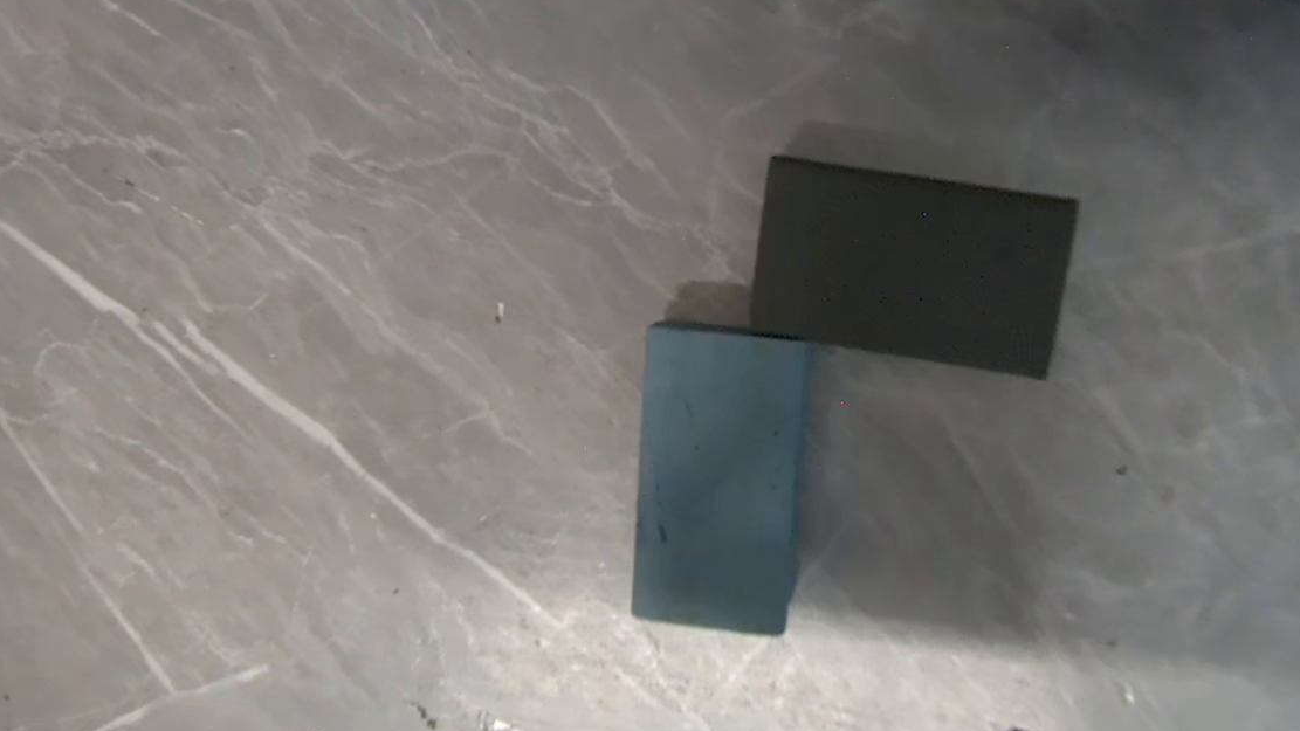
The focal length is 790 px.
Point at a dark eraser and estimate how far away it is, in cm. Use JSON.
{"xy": [914, 266], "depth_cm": 11.4}
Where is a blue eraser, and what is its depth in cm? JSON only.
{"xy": [721, 476], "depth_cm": 12.0}
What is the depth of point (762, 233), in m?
0.116
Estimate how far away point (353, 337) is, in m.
0.136
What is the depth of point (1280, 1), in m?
0.113
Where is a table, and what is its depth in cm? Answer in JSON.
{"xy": [148, 260], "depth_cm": 14.0}
